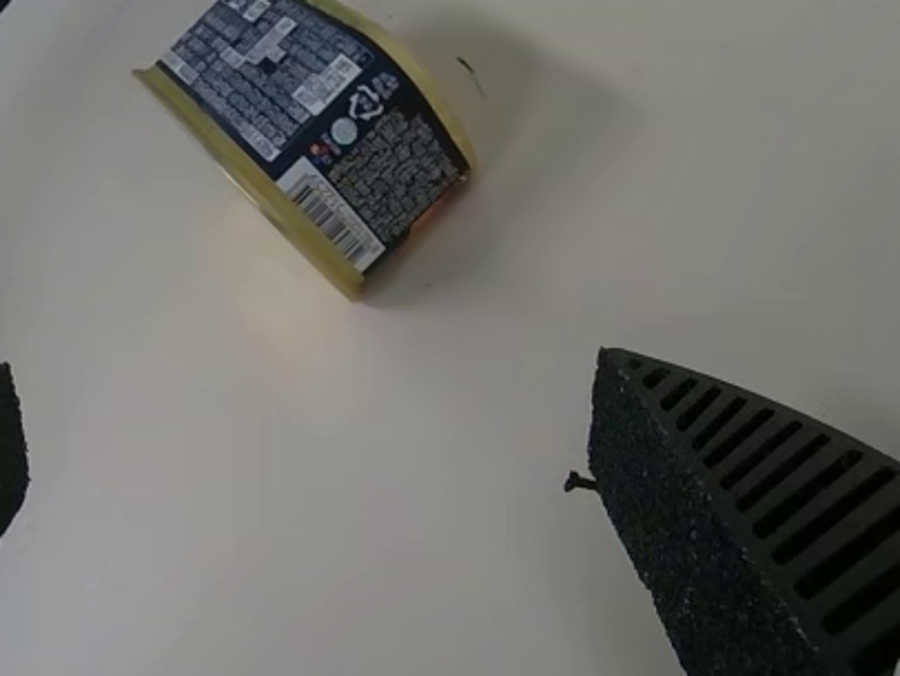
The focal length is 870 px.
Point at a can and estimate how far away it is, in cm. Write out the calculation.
Pixel: (313, 118)
Opposite edges: (241, 188), (395, 44)
Size in the image = √((395 - 241)² + (188 - 44)²) = 211 px
Physical size ≈ 5.0 cm
Distance = focal length × physical size / size in the image = 870 × 5.0 / 211 = 20.6 cm
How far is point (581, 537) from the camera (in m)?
0.178
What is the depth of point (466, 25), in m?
0.269
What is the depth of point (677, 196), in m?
0.198
